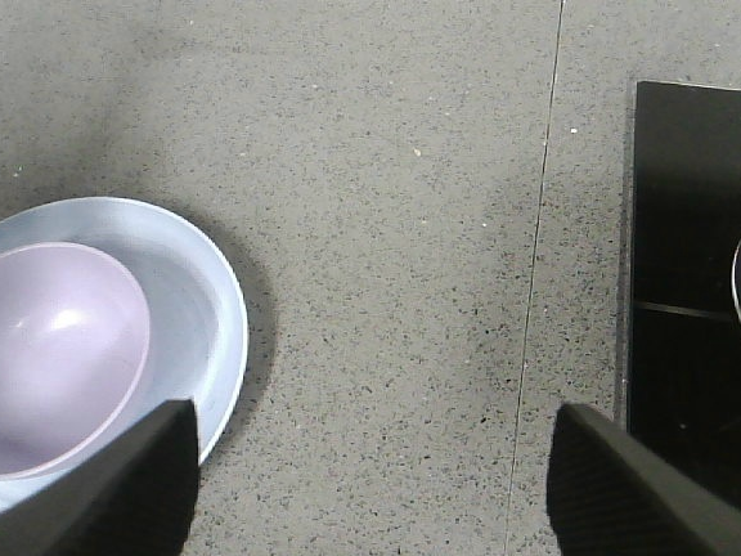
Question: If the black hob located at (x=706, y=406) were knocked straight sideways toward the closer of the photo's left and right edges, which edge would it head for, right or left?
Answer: Right

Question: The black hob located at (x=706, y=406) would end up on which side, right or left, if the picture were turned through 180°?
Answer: Left

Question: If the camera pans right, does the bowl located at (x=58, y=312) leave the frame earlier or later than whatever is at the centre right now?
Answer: Earlier

